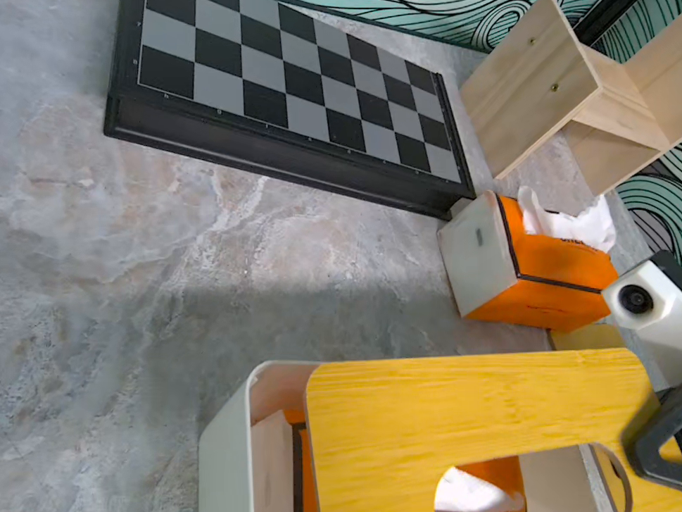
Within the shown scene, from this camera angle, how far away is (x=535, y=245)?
0.388 meters

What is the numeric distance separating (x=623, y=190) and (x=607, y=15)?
26.1 centimetres

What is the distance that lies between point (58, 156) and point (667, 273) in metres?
0.396

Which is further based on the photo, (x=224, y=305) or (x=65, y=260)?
(x=224, y=305)

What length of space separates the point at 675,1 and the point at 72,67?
2.595 ft

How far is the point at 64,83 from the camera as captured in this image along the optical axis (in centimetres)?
33.6

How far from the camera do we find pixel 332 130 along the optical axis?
1.282 ft

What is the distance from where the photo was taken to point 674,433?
239 mm

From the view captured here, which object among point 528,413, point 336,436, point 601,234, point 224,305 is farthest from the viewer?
point 601,234

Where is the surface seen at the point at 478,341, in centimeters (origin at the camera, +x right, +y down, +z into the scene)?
(12.4, 7.3, 41.8)

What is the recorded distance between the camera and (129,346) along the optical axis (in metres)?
0.277

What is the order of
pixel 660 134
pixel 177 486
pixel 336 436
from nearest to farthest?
pixel 336 436, pixel 177 486, pixel 660 134

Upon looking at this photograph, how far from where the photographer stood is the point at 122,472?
0.246 m

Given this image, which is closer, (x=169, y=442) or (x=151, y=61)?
(x=169, y=442)

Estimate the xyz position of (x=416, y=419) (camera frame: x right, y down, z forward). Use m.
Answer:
(0.033, 0.067, 0.203)

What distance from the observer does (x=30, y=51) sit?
33.4 cm

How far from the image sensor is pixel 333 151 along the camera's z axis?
0.382m

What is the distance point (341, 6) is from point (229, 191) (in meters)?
0.336

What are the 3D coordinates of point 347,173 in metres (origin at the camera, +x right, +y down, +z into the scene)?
(0.007, -0.064, 0.404)

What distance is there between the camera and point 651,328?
11.72 inches

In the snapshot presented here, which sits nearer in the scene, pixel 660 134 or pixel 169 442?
pixel 169 442

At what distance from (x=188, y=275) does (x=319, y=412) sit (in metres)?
0.163

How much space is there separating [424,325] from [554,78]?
0.288m
